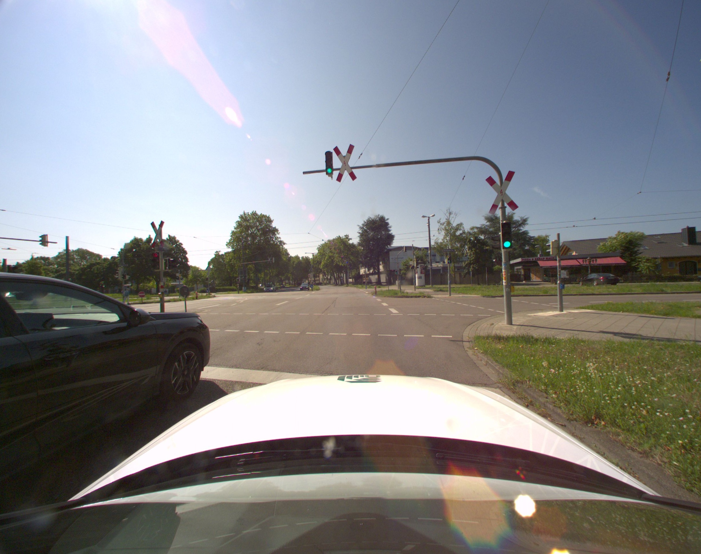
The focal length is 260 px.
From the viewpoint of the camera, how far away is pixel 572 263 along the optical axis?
3738 centimetres

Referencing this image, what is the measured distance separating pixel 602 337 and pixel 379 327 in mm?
5104

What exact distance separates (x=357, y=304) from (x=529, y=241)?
66615mm

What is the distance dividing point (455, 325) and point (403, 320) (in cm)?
184

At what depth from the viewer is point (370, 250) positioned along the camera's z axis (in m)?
68.2

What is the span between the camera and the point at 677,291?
15432 millimetres

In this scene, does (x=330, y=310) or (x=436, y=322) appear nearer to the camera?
(x=436, y=322)

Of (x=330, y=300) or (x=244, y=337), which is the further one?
(x=330, y=300)

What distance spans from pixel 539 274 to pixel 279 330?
153 feet

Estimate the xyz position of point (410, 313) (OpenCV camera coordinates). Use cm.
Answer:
(236, 162, 1129)

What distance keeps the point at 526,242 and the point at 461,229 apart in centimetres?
2820

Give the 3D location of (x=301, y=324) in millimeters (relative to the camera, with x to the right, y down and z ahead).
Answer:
(-1907, 1708, 9335)

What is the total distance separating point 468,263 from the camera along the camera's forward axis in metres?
42.8

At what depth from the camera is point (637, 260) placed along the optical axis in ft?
116

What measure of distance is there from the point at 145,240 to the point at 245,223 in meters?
19.5

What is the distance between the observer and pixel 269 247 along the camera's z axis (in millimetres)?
62382

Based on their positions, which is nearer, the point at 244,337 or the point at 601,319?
the point at 244,337

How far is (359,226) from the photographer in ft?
229

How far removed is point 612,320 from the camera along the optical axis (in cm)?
827

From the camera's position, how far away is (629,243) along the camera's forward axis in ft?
119

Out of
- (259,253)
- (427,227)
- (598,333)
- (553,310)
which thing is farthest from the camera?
(259,253)

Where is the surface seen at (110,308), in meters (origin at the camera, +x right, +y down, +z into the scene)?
(-2.42, 0.32, 2.59)

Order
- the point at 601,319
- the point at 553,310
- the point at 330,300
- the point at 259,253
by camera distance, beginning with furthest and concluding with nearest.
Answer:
1. the point at 259,253
2. the point at 330,300
3. the point at 553,310
4. the point at 601,319
